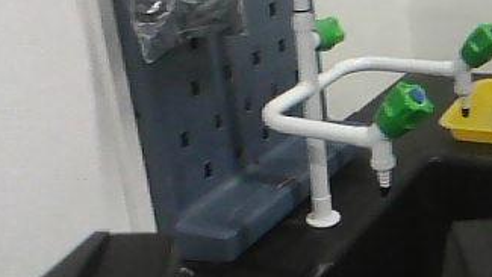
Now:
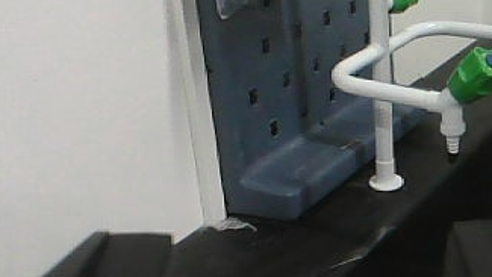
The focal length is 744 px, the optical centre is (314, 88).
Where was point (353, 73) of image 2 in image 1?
[284, 112]
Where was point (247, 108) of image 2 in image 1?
[179, 151]
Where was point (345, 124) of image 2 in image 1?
[280, 163]
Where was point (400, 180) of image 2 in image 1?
[337, 216]
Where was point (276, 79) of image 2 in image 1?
[207, 121]
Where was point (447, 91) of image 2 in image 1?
[375, 126]
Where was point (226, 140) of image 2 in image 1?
[157, 185]
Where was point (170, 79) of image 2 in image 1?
[97, 126]
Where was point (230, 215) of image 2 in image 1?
hidden
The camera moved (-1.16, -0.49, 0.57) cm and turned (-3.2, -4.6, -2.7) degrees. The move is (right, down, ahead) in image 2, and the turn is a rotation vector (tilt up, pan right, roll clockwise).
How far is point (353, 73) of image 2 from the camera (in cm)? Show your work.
Match in image 1: (284, 112)
Lens distortion: small
Without the rotation = (284, 112) rotated by (3.2, 4.6, 2.7) degrees = (344, 70)
Parallax in x = 344 - 353 = -9 px, too small to triangulate
Depth by eye ≈ 87.9 cm
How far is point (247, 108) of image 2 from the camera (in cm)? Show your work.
Match in image 1: (179, 151)
Lens distortion: small
Without the rotation = (179, 151) rotated by (3.2, 4.6, 2.7) degrees = (238, 104)
Parallax in x = 238 - 247 = -9 px, too small to triangulate
Depth by eye ≈ 94.2 cm
